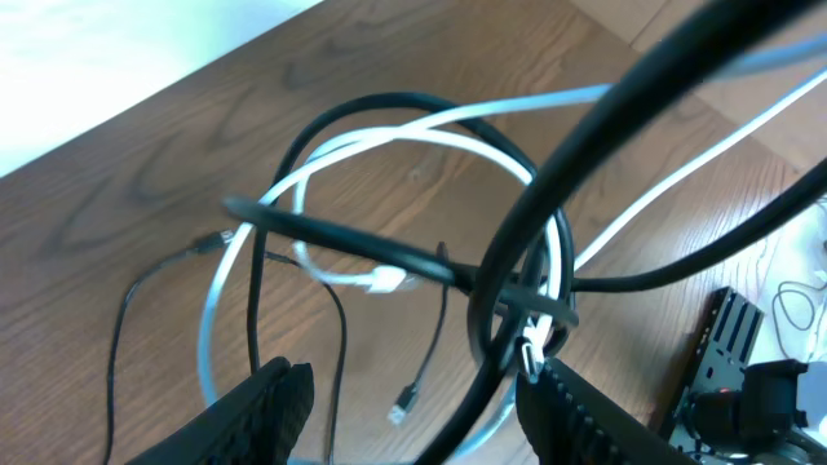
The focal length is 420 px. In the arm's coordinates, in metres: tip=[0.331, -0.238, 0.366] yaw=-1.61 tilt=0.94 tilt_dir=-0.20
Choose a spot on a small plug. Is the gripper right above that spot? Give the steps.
Small plug: pixel (408, 394)
Where the gripper would land: (332, 430)
Offset right in the image ≈ 0.077 m
Offset up in the image ≈ 0.035 m
Image right, in the arm's axes = (cos(yaw), sin(yaw)) = (cos(-1.61), sin(-1.61)) = (-0.039, -0.999)
Image up, in the arm's axes = (-sin(yaw), cos(yaw)) = (0.999, -0.039)
Move = offset right * image right + offset up * image up = 0.077 * (-0.039, -0.999) + 0.035 * (0.999, -0.039) = (0.032, -0.078) m
Goal = tip + move = (0.331, -0.238) + (0.032, -0.078) = (0.363, -0.316) m
Distance to move = sqrt(0.032^2 + (-0.078)^2) = 0.084 m
Lined up (within 0.02 m)? 0.084 >= 0.02, so no
